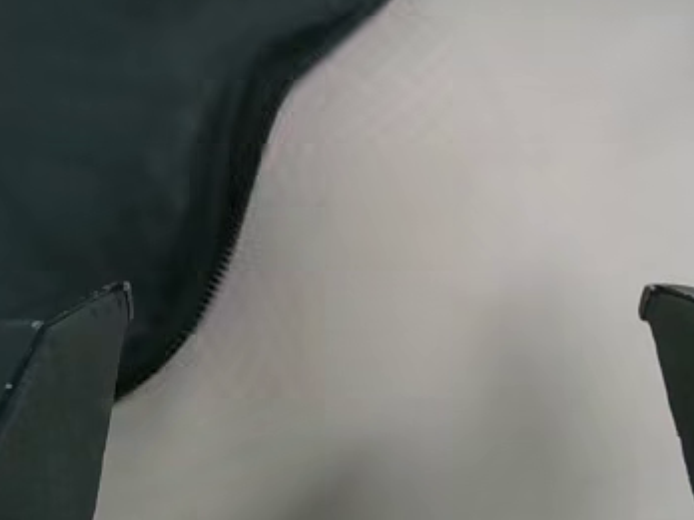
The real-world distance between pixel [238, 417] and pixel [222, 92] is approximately 84 mm.
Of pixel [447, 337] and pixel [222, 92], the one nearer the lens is pixel [447, 337].
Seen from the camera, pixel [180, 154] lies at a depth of 190 mm.
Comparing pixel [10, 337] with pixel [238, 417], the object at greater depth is pixel [238, 417].
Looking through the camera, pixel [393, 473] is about 150 mm away.
